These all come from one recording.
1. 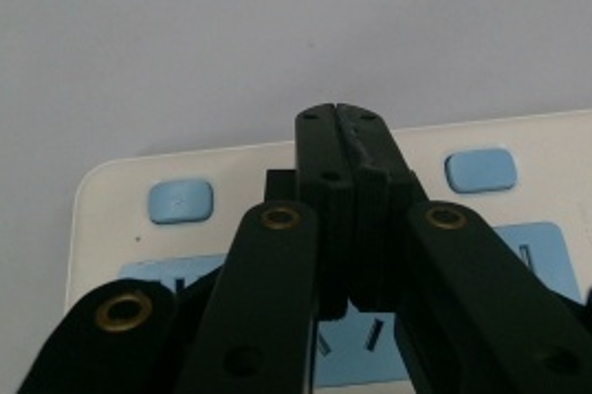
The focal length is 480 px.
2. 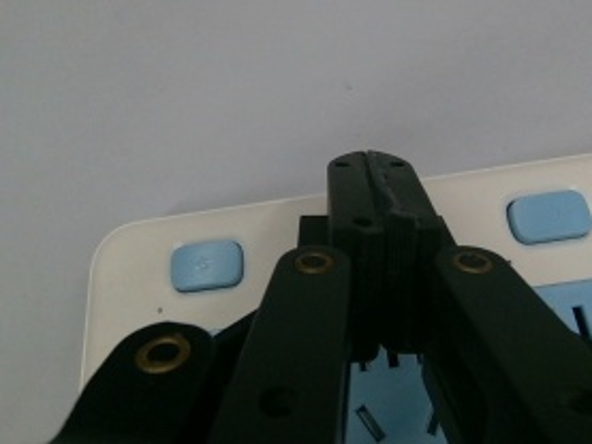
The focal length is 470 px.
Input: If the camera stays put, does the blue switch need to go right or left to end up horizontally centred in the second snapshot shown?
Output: Left
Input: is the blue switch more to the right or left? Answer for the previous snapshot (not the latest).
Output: Left
